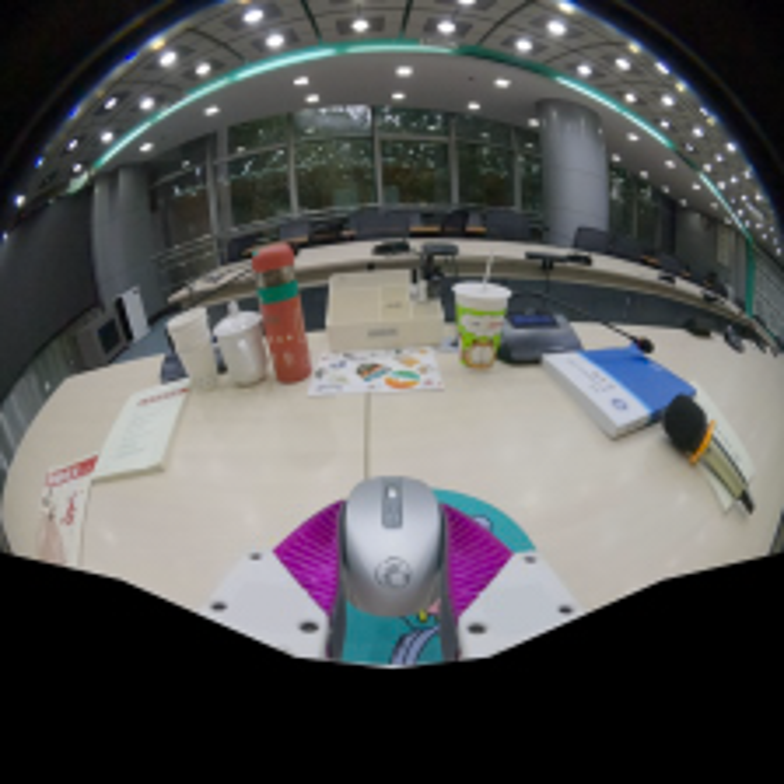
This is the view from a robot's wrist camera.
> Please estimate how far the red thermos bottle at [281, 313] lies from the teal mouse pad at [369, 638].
425 millimeters
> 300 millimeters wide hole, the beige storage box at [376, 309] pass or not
Yep
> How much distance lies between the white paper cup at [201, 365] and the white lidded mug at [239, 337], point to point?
108 millimeters
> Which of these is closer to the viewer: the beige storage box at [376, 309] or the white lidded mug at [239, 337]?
The white lidded mug
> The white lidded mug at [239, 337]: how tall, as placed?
115 millimeters
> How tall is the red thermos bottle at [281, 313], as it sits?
211 millimeters
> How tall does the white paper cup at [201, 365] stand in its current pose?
83 millimeters
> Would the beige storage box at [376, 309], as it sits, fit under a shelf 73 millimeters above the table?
Nope
